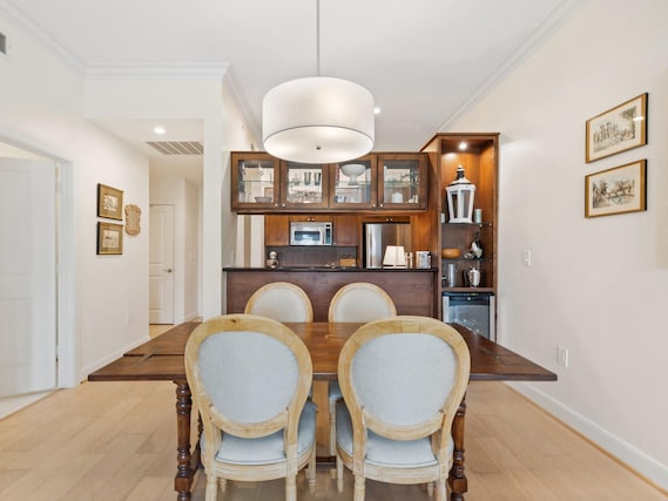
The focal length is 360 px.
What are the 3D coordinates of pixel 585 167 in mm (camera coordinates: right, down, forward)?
(1612, -537, 2394)

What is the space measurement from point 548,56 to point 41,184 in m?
4.08

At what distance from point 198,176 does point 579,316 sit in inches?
210

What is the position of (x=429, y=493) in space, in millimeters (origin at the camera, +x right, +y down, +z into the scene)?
(448, 1154, 1732)

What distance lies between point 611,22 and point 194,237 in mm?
5979

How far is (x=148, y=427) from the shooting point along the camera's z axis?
235 cm

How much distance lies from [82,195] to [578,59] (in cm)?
398

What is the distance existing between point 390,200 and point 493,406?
194 centimetres

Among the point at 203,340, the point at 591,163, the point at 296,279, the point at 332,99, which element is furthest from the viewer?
the point at 296,279

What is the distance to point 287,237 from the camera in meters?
5.76

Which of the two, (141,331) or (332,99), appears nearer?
(332,99)

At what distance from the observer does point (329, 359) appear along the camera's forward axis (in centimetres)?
155

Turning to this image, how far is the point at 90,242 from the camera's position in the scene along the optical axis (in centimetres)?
325

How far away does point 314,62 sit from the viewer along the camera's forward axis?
10.2 feet

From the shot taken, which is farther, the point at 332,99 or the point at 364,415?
the point at 332,99

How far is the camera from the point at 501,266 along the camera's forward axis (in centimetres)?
331

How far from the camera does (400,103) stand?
3.97m

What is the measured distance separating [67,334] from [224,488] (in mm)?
2190

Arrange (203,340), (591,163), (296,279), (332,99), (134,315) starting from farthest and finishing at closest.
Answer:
(134,315), (296,279), (591,163), (332,99), (203,340)

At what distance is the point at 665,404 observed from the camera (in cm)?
184

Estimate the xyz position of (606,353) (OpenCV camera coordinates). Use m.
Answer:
(1.60, 0.61, 2.20)

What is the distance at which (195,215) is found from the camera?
6365 millimetres

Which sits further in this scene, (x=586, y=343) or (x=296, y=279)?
(x=296, y=279)
